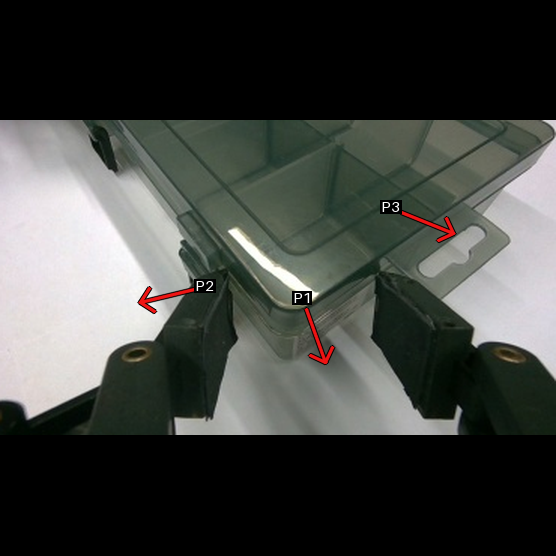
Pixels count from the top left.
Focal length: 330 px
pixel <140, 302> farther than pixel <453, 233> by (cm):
2.7
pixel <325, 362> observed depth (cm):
12.4
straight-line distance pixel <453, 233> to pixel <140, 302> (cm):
12.4
